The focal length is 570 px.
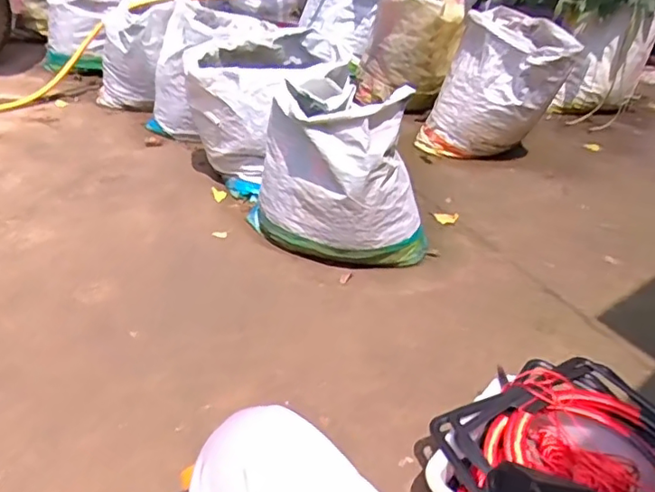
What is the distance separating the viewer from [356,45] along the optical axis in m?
2.55

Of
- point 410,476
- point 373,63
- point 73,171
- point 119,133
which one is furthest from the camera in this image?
point 373,63

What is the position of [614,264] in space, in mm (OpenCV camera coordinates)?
(758, 49, 1527)

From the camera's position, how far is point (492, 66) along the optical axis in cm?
188.1

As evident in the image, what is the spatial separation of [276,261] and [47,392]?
2.060 feet

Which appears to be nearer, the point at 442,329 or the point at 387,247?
the point at 442,329

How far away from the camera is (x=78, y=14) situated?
219.4cm

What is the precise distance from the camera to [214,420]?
39.19 inches

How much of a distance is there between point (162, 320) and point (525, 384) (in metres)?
0.72

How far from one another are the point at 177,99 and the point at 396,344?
1.15 metres

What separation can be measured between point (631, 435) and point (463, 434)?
26.9 centimetres

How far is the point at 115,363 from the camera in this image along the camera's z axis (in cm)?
106.4

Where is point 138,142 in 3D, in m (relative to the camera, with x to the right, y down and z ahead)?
(-0.630, -0.345, 1.896)

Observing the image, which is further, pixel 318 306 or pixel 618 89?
pixel 618 89

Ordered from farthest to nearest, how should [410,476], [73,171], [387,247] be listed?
[73,171], [387,247], [410,476]

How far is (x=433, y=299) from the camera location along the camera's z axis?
1.33 m

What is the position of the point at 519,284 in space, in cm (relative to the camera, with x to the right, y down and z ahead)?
(47.1, 9.5, 141.9)

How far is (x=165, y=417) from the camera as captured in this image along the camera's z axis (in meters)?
0.98

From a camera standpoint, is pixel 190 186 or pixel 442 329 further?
pixel 190 186

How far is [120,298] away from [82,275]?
0.12 m

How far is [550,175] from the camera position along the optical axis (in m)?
1.91

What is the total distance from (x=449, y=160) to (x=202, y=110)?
90.8 centimetres

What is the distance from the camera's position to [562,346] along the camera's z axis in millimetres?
1249
